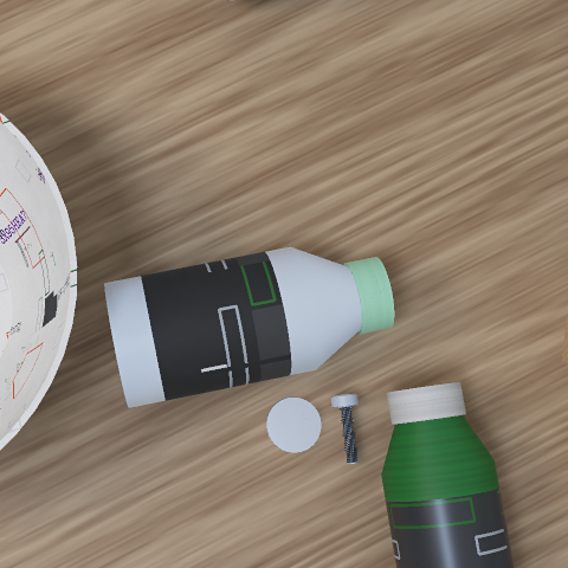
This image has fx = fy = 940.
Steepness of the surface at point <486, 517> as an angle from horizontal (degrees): 27 degrees
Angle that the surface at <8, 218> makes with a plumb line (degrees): 28 degrees
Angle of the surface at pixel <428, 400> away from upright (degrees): 80 degrees
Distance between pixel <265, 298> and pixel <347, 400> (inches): 3 inches
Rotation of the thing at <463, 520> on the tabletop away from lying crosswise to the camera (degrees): 81 degrees
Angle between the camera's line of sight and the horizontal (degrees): 78 degrees
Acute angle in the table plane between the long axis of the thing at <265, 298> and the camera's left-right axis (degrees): 12 degrees
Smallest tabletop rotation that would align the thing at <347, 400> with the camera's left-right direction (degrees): 83 degrees
